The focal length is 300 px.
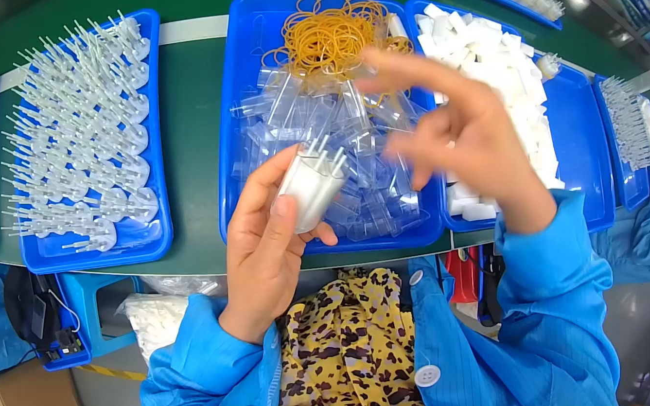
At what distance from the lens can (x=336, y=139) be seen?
0.308 metres

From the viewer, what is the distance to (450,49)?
342 mm

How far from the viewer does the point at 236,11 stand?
1.018 feet

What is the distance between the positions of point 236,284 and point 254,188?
0.074 m

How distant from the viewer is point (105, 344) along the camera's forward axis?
62.5 cm

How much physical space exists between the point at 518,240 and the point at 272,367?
8.93 inches

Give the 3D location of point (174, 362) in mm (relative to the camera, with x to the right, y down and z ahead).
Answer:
(-149, 166, 245)

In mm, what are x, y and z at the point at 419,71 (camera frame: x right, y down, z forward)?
(53, -72, 149)

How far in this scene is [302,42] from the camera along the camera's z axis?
323 mm

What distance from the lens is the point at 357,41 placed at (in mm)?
324

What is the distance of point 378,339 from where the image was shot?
23.0 centimetres

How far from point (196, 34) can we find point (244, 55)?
0.089 m

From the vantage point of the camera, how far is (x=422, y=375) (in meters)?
0.187

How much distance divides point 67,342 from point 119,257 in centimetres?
59.2

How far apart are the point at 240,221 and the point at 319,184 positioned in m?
0.067

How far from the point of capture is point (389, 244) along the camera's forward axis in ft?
1.088

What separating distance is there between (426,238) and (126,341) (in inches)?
38.21

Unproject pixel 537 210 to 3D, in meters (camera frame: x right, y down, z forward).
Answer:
(0.160, 0.008, 0.184)
